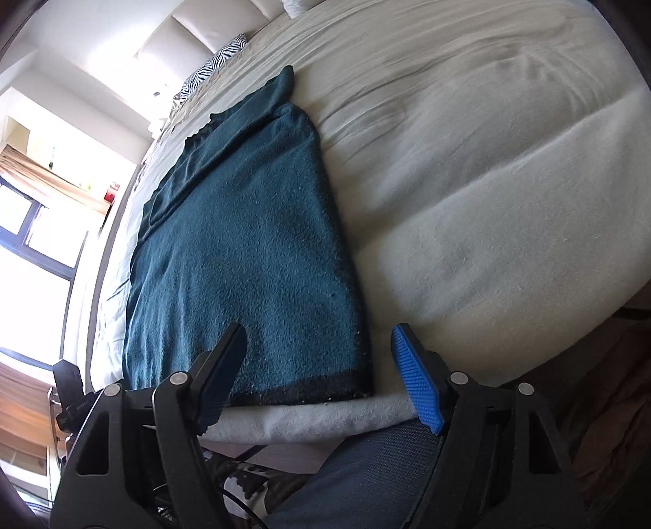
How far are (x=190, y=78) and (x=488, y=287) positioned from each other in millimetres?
2126

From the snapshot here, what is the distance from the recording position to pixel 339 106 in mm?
264

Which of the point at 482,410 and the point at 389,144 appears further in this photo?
the point at 389,144

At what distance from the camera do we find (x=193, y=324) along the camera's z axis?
263 millimetres

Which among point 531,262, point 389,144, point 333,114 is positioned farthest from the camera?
point 333,114

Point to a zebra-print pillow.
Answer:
[212,68]

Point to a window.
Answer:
(32, 227)

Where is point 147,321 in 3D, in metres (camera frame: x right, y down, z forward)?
(-0.299, 0.105, 0.358)

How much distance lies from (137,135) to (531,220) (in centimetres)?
291.3

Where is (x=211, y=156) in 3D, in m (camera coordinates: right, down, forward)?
(-0.192, -0.190, 0.399)

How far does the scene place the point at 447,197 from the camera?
158 mm

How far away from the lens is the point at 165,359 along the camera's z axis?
0.916 ft

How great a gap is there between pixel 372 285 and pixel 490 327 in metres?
0.083

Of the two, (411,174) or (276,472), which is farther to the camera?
(276,472)

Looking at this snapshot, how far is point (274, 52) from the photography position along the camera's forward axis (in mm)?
552

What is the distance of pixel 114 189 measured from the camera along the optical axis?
197.5 cm

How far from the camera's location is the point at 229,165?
1.167 feet

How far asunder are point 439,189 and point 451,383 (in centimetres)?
14.0

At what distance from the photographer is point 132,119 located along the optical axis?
1703mm
